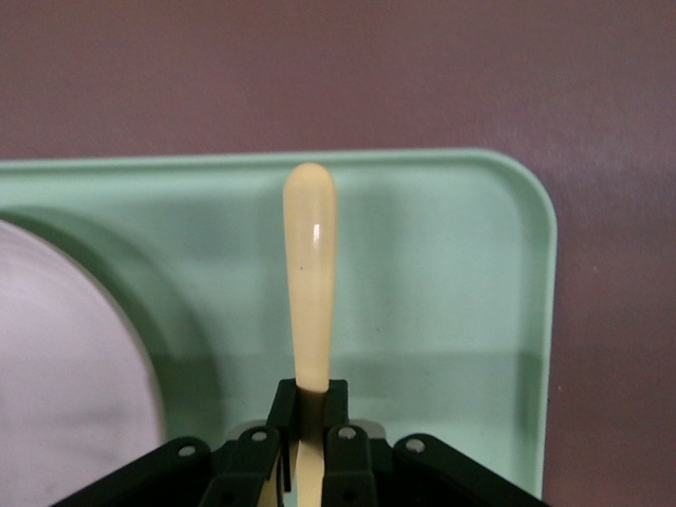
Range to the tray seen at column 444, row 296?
17.8 cm
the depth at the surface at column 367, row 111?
17.4 cm
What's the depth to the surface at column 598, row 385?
17.9 cm
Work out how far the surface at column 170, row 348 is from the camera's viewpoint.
19.4 cm
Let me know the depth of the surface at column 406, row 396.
18.5 cm
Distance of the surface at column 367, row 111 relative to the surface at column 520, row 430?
15.6 cm
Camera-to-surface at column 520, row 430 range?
18.2 cm
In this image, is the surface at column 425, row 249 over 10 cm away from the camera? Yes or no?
yes
